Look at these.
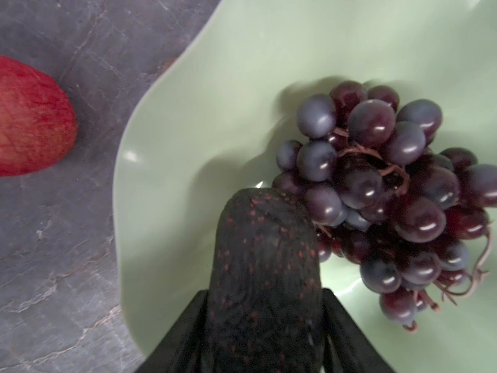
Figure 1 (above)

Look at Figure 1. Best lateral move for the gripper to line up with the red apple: left.
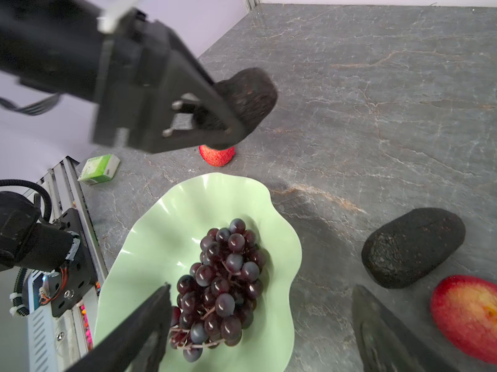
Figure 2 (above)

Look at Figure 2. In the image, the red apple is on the right.
